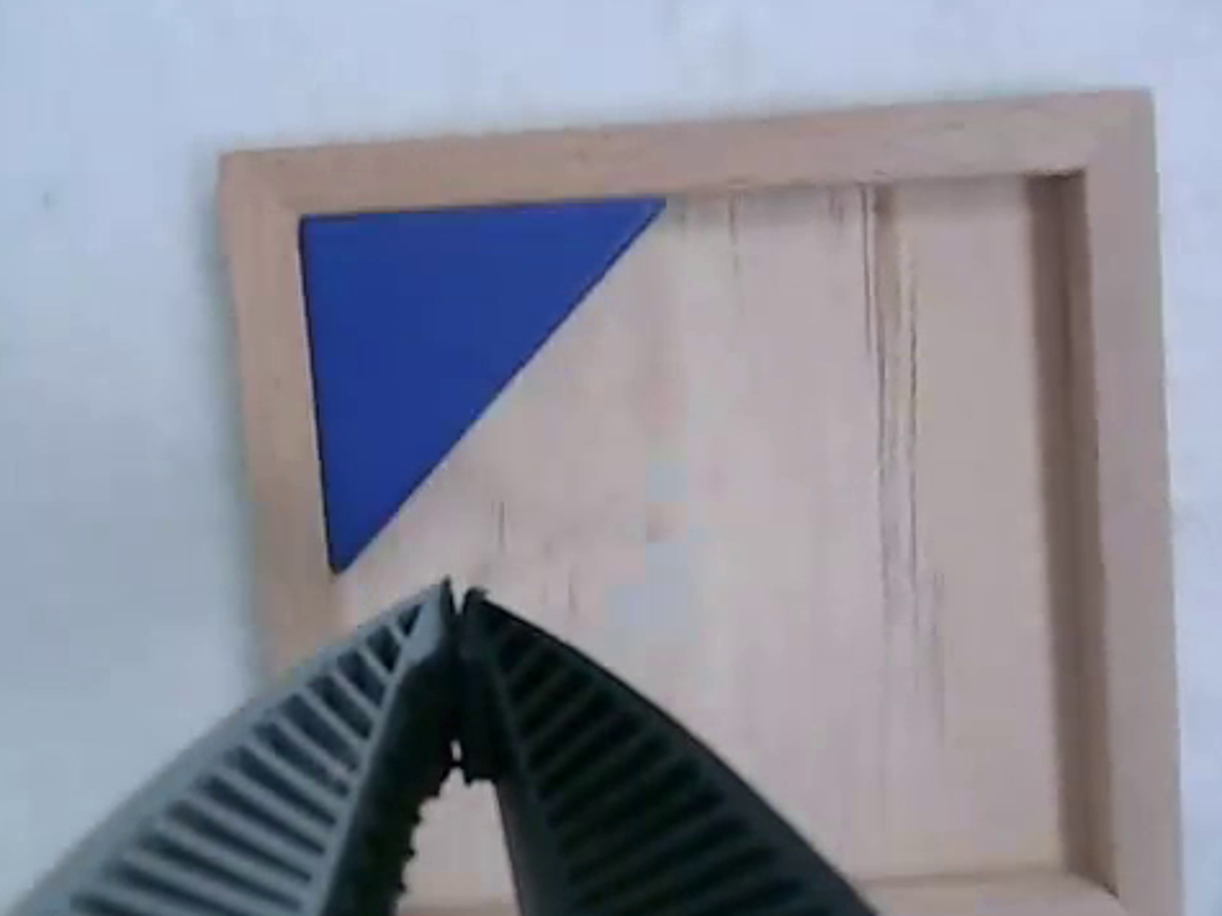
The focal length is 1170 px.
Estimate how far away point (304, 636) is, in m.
0.162
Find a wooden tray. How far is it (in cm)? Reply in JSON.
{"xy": [827, 472], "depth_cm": 15.9}
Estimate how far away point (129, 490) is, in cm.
16.5
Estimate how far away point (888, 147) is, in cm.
15.0
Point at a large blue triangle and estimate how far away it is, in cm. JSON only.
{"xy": [428, 302], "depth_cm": 15.6}
